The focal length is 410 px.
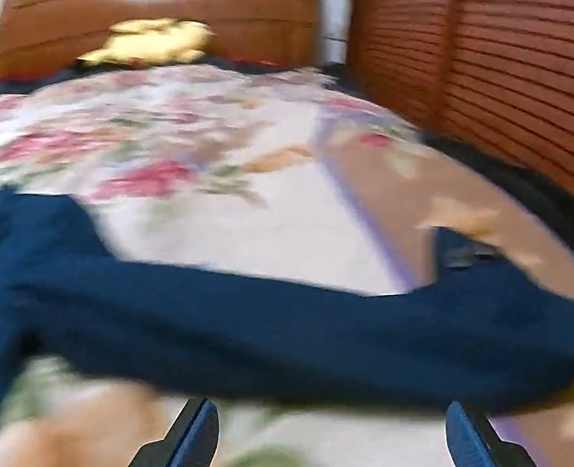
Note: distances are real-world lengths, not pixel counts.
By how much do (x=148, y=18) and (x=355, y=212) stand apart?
138.7 centimetres

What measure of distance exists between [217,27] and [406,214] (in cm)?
133.2

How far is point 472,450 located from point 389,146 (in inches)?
21.26

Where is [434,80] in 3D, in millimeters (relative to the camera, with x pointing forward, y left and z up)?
(770, -283, 312)

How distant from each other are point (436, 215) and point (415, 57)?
57.0 centimetres

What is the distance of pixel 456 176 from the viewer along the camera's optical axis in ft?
1.653

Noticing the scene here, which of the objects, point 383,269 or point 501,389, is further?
point 383,269

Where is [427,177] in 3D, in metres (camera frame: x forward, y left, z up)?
(0.498, -0.170, 0.072)

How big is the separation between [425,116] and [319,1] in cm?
97.1

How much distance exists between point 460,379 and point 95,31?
5.547ft

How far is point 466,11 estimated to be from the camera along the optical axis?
2.080 feet

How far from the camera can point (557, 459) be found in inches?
7.06

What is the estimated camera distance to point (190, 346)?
236 millimetres

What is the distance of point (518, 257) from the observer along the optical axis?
346mm

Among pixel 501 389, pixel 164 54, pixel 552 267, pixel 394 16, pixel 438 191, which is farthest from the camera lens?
pixel 164 54

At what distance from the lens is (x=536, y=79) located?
48.4 centimetres

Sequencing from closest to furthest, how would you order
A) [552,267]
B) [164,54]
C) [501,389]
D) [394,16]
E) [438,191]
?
1. [501,389]
2. [552,267]
3. [438,191]
4. [394,16]
5. [164,54]

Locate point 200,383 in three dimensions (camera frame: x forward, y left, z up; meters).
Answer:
(0.233, 0.052, -0.086)

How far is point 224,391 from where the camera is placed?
233mm

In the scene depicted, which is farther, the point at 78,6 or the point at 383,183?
the point at 78,6

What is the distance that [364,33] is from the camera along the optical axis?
45.48 inches

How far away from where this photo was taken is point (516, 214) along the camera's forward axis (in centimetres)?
41.9

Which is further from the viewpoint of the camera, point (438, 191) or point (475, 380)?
point (438, 191)
